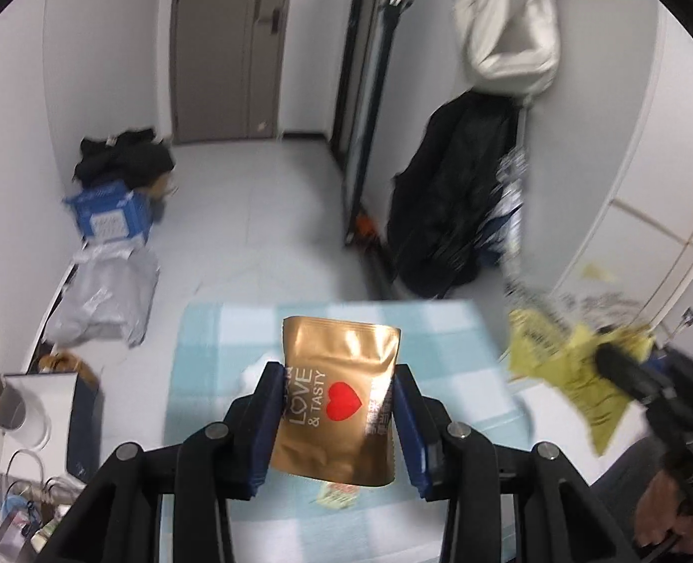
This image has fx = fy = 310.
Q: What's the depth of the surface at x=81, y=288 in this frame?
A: 700 millimetres
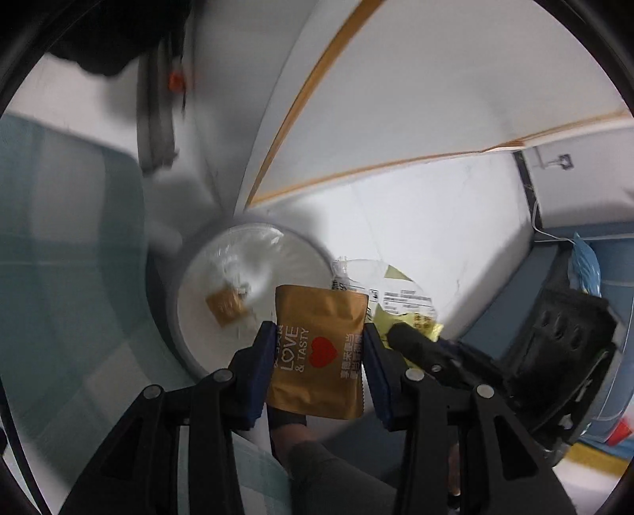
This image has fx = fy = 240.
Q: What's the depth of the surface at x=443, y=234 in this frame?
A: 652 millimetres
